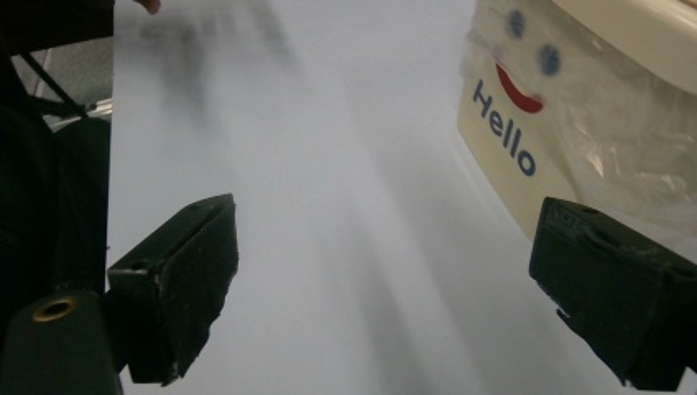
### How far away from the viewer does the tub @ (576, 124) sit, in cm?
15.5cm

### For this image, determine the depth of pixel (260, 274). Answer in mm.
228mm

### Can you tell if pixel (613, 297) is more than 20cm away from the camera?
no

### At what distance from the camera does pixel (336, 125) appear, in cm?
29.2cm

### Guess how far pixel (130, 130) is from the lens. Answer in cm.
30.6cm

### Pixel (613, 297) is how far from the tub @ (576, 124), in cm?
11.1cm

